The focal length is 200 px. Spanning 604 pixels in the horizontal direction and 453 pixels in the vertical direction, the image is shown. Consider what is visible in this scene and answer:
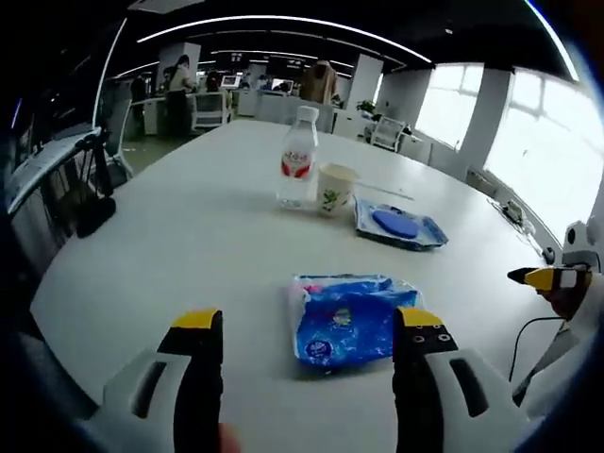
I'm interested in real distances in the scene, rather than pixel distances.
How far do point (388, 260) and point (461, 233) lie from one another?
1.137 ft

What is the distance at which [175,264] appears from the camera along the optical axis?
209 mm

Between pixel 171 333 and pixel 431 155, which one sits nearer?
pixel 171 333

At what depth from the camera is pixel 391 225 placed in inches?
14.20

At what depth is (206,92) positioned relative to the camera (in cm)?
183.6

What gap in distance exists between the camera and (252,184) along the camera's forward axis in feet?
1.305

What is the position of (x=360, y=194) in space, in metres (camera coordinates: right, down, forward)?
(0.126, -0.070, 0.463)

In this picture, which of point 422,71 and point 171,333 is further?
point 422,71

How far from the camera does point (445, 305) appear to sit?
24.0 cm

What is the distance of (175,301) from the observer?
173mm

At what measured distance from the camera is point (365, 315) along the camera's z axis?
179 mm

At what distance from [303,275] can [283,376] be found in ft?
0.422

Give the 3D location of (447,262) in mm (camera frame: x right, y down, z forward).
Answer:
(282, 78, 327)

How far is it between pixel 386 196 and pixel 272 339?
17.37 inches

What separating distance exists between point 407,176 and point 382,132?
2.709 meters

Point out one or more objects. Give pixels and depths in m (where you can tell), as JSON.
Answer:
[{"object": "tissue pack", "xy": [347, 319], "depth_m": 0.174}, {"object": "water bottle", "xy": [299, 159]}]

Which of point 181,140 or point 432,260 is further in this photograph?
point 181,140

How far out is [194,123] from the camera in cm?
213.7
